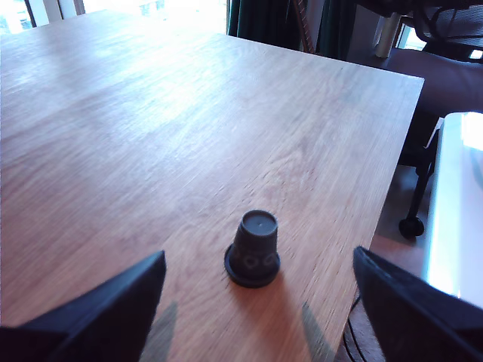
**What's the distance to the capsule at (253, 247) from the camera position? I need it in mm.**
199

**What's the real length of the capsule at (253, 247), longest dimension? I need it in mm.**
48

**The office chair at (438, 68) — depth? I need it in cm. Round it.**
107

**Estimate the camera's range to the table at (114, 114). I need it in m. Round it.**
0.37

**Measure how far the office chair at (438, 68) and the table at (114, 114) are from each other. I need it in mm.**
1061

